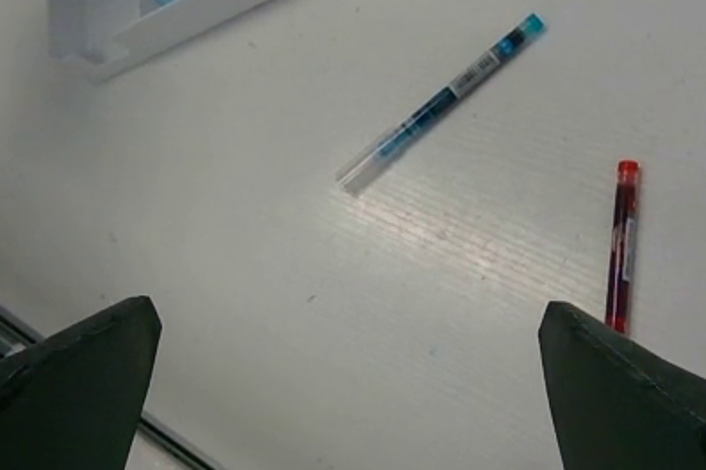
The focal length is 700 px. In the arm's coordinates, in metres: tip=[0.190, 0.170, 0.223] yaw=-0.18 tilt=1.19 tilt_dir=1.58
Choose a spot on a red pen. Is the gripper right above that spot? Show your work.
Red pen: at (624, 232)
Where the gripper would land: (559, 375)
Offset right in the picture ≈ 0.036 m
Offset up in the picture ≈ 0.064 m
Picture right, in the arm's axes = (cos(yaw), sin(yaw)) = (cos(-0.18), sin(-0.18)) = (0.984, -0.179)
Picture up, in the arm's axes = (-sin(yaw), cos(yaw)) = (0.179, 0.984)
Move = offset right × picture right + offset up × picture up = 0.036 × (0.984, -0.179) + 0.064 × (0.179, 0.984) = (0.047, 0.057) m
New position = tip + move = (0.190, 0.170) + (0.047, 0.057) = (0.237, 0.227) m
Length of the move = √(0.047² + 0.057²) = 0.074 m
Lined up (within 0.02 m)? 0.074 ≥ 0.02, so no
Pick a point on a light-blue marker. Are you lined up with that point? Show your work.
Light-blue marker: at (389, 146)
Where the gripper would land: (559, 375)
Offset right in the picture ≈ -0.084 m
Offset up in the picture ≈ 0.129 m
Picture right, in the arm's axes = (cos(yaw), sin(yaw)) = (cos(-0.18), sin(-0.18)) = (0.984, -0.179)
Picture up, in the arm's axes = (-sin(yaw), cos(yaw)) = (0.179, 0.984)
Move = offset right × picture right + offset up × picture up = -0.084 × (0.984, -0.179) + 0.129 × (0.179, 0.984) = (-0.060, 0.142) m
New position = tip + move = (0.190, 0.170) + (-0.060, 0.142) = (0.130, 0.312) m
Length of the move = √((-0.060)² + 0.142²) = 0.154 m
Lined up (within 0.02 m)? 0.154 ≥ 0.02, so no
